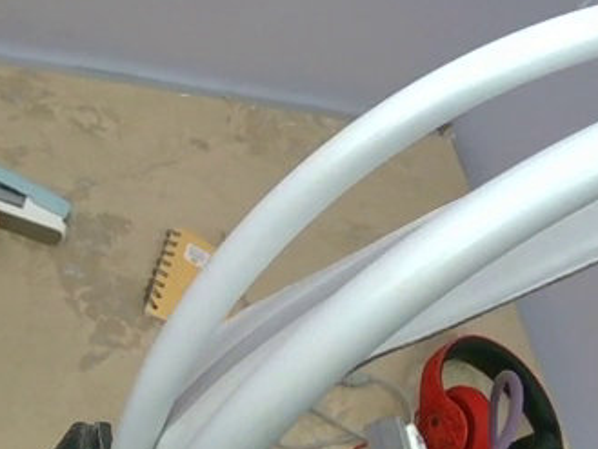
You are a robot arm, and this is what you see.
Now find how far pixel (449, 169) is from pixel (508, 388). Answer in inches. Around 13.1 in.
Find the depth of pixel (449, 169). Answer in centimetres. 109.8 cm or so.
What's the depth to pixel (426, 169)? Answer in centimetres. I'd say 107.0 cm.
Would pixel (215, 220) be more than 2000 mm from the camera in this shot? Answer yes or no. no
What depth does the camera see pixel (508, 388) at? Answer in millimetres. The camera is 880 mm from pixel (508, 388).
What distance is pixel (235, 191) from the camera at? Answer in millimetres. Looks like 865 mm.
